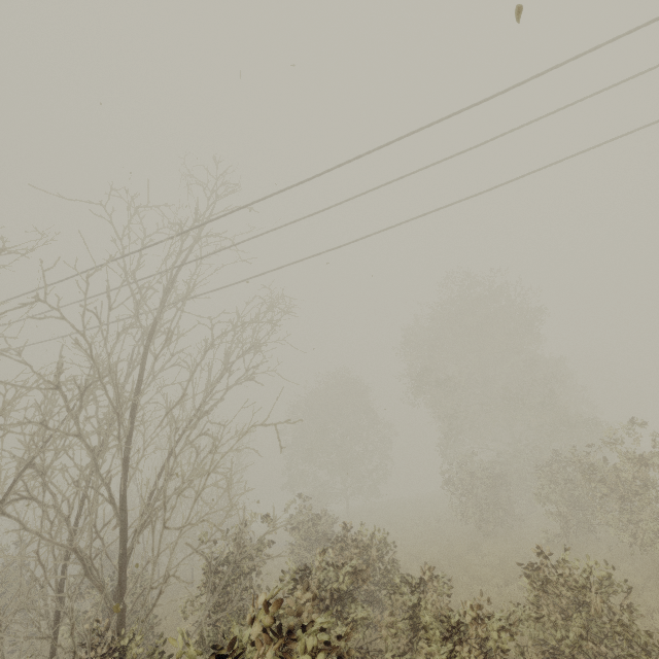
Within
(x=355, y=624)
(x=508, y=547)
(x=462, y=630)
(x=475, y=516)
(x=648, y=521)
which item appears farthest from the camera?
(x=475, y=516)

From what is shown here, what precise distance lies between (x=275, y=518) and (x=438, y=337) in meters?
23.2

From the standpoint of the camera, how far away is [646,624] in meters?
7.45

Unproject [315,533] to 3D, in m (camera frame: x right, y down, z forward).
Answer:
(-0.58, 8.50, 13.70)

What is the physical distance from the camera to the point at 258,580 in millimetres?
16516

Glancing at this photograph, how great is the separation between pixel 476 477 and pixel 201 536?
15.2 m

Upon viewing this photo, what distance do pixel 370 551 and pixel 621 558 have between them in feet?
30.5

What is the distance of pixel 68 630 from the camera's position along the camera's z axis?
9.57m

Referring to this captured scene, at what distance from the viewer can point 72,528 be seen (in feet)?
24.3

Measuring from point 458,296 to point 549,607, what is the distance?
956 inches

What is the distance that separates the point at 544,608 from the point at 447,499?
1174 inches

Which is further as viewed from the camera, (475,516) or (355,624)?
(475,516)

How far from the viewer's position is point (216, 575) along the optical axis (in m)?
8.75

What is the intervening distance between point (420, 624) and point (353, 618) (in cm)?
129

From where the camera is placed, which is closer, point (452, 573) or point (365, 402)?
point (452, 573)

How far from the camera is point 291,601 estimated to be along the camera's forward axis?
4207mm

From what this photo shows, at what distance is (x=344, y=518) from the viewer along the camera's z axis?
106 ft

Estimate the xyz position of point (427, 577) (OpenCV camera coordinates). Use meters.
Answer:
(2.01, 5.05, 6.72)

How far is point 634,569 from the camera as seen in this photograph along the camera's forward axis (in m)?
10.5

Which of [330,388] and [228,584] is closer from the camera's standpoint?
[228,584]

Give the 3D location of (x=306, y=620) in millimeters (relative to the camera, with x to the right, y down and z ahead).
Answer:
(-289, 3628, 4109)

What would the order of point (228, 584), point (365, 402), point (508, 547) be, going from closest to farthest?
point (228, 584) → point (508, 547) → point (365, 402)
